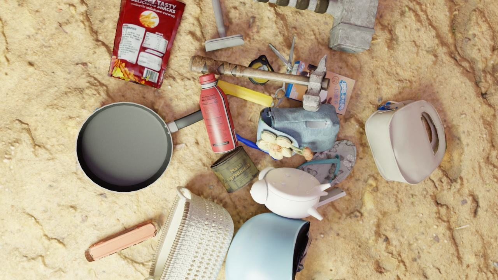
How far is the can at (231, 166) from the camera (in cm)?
82.7
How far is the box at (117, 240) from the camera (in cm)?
84.9
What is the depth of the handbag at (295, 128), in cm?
81.1
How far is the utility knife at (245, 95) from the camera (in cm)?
83.6
